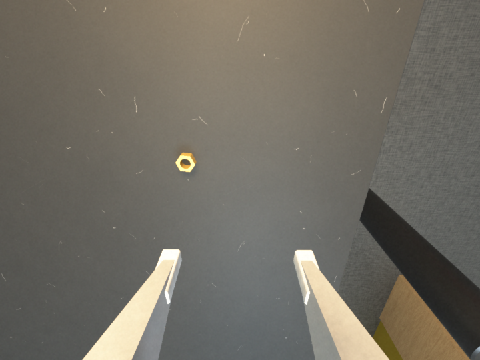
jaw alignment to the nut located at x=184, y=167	5 centimeters left, then 0 centimeters up
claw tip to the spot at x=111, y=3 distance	20 centimeters
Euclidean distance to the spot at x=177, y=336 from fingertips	32 centimeters
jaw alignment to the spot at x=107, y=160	13 centimeters left, then 1 centimeter up
